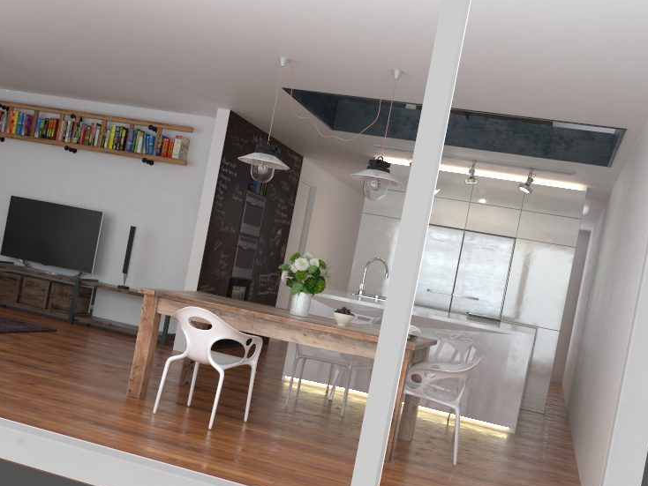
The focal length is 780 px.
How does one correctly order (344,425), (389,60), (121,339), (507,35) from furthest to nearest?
(121,339)
(344,425)
(389,60)
(507,35)

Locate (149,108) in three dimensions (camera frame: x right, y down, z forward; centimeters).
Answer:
(-194, -150, 880)

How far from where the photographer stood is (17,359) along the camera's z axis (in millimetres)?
5813

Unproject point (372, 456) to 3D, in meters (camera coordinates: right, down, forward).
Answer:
(0.18, 0.79, 2.85)

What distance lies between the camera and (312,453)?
4552 millimetres

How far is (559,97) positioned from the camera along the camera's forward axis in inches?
208

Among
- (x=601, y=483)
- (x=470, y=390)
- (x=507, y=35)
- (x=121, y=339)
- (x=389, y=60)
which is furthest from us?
(x=121, y=339)

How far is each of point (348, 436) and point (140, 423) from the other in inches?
57.6

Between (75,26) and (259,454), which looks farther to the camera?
(75,26)

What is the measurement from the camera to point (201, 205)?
8.00m

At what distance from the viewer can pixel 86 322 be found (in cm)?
887

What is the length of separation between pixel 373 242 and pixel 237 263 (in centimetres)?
158

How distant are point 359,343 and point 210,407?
125 centimetres

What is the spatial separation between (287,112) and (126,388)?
10.7ft

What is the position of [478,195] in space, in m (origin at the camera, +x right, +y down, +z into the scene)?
(1.72, -0.53, 8.75)

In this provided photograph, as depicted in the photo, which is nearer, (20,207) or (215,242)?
(215,242)

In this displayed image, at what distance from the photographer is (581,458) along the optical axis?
548cm

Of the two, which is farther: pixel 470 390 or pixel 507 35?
pixel 470 390

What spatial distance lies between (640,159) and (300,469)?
3165mm

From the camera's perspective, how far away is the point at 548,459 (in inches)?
228

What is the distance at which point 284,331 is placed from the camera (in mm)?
4985

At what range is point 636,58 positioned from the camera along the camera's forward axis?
4268mm

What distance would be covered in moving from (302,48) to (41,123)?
4872 millimetres
